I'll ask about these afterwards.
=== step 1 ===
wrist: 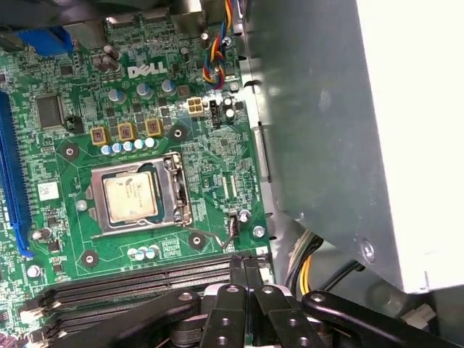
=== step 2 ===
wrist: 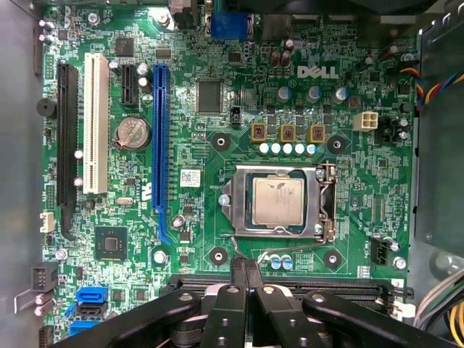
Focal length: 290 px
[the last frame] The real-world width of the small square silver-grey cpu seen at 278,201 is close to 32 millimeters.
